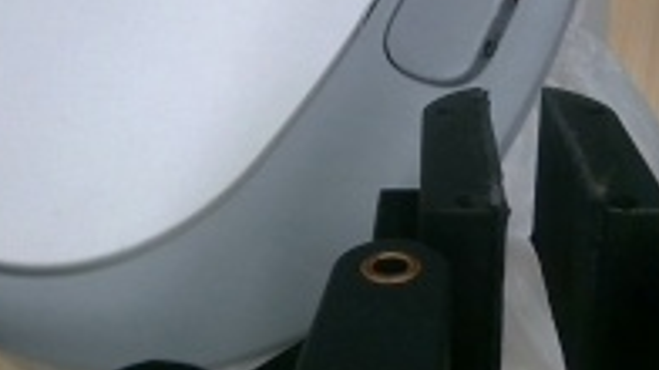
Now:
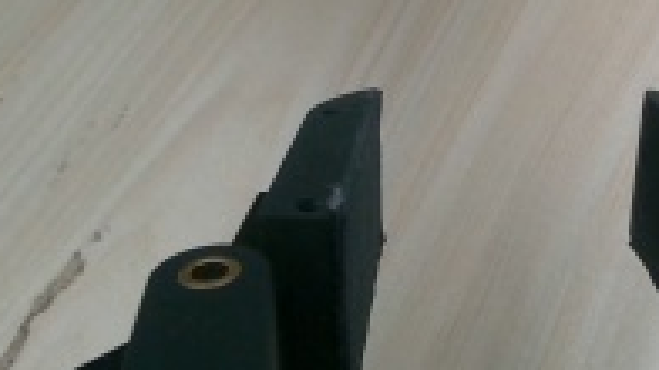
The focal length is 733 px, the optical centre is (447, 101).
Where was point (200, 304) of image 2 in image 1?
on the gripper
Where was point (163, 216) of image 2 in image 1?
out of view
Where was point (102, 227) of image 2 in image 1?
out of view
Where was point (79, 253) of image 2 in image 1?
out of view
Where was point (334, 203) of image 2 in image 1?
on the gripper
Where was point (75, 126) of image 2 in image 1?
out of view
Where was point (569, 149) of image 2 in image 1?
out of view
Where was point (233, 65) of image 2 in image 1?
out of view
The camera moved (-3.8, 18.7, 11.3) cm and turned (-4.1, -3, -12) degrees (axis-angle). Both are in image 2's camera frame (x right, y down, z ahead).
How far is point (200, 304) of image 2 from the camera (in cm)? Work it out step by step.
Same point in image 1: it moves with the camera, so can't triangulate
Depth ≈ 6.6 cm
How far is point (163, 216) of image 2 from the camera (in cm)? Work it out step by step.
Same point in image 1: out of view, so can't triangulate
Depth ≈ 19.9 cm
